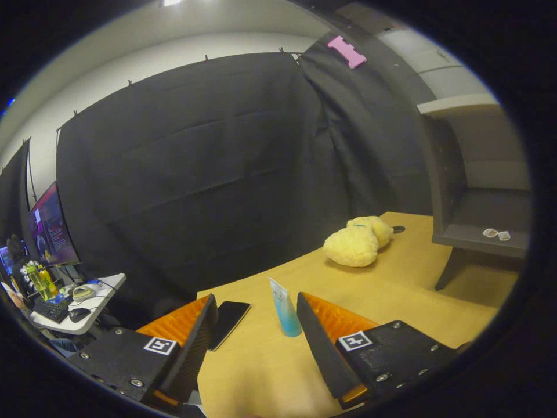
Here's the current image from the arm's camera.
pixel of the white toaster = Not visible.
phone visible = Yes.
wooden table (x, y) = column 404, row 290
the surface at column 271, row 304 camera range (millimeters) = 367
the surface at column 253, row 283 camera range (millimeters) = 477
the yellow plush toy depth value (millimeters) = 375
